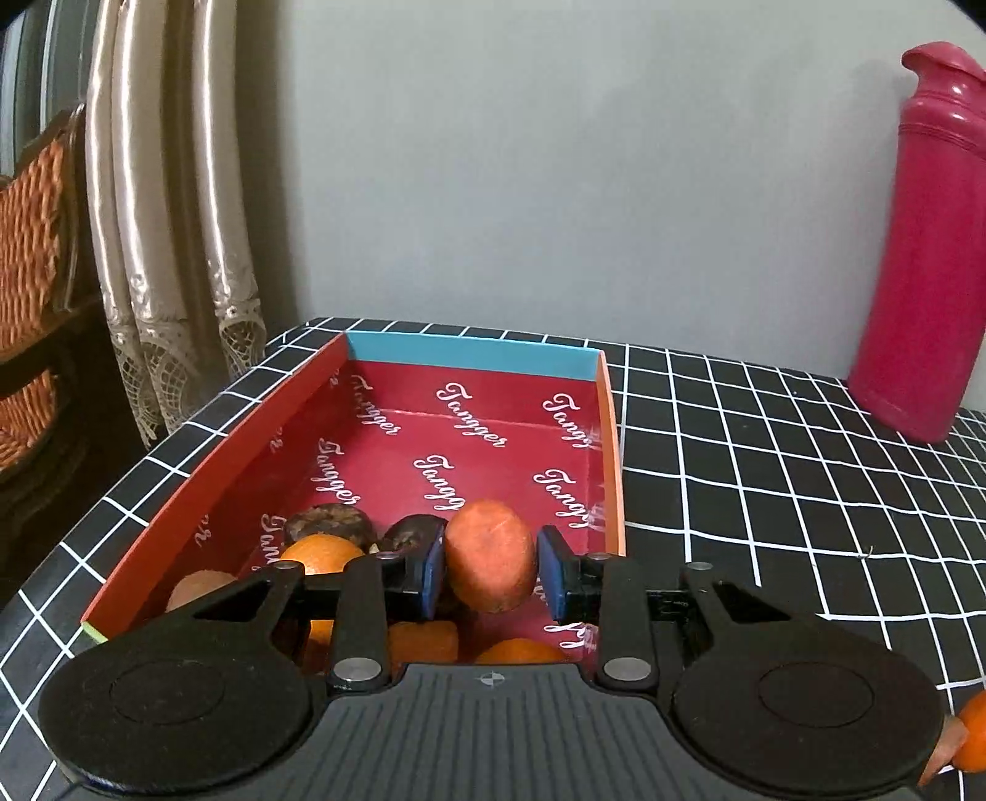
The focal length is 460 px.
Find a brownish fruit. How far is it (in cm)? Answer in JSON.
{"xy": [491, 560], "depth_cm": 12.1}
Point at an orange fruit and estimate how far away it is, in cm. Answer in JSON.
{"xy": [511, 652], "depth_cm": 12.1}
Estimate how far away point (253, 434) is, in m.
0.200
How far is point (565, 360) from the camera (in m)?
0.268
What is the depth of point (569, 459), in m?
0.267
